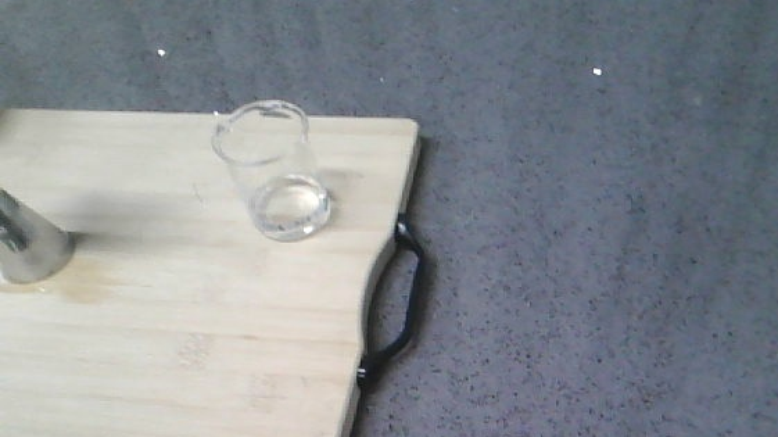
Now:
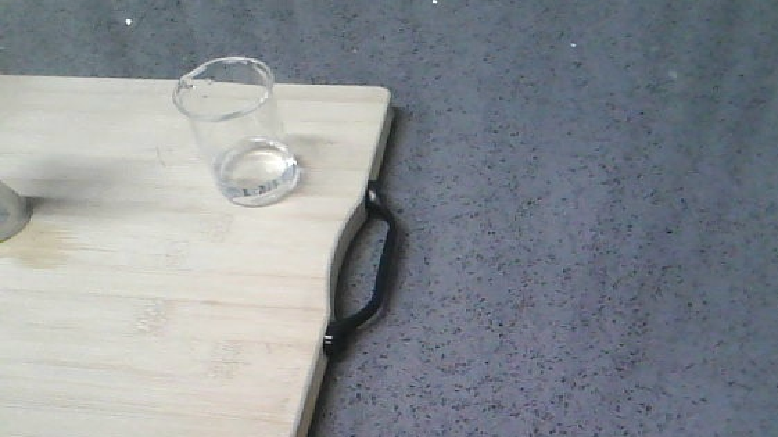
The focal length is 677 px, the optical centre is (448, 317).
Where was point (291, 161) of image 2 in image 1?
[323, 196]
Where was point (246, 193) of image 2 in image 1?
[280, 228]
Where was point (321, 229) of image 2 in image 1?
[352, 262]
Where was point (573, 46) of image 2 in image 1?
[597, 72]
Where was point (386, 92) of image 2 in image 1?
[414, 124]
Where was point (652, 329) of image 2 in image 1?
[677, 360]
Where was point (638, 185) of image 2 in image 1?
[662, 214]
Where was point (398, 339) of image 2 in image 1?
[429, 370]
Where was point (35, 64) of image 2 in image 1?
[74, 96]
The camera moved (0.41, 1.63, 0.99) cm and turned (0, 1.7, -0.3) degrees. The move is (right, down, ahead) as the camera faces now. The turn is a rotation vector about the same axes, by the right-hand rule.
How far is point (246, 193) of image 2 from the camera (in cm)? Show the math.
Same point in image 1: (280, 228)
Lens distortion: small
With the camera's turn undone = (280, 228) rotated by (0, -1.7, 0.3) degrees = (259, 226)
Parallax in y = 226 − 193 = 33 px
Pixels from centre = 226 − 317 = -91 px
Depth = (focal length × move down − pixels from centre × move ahead) ÷ parallax = (677 × 1.63 − (-91) × 0.99) ÷ 33 = (1103.51 − (-90.09)) ÷ 33 = 1193.6 ÷ 33 = 36.2 cm
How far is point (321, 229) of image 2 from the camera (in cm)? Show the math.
Same point in image 1: (352, 262)
Lens distortion: small
With the camera's turn undone = (352, 262) rotated by (0, -1.7, 0.3) degrees = (332, 261)
Parallax in y = 261 − 229 = 32 px
Pixels from centre = 261 − 317 = -56 px
Depth = (focal length × move down − pixels from centre × move ahead) ÷ parallax = (677 × 1.63 − (-56) × 0.99) ÷ 32 = (1103.51 − (-55.44)) ÷ 32 = 1158.95 ÷ 32 = 36.2 cm
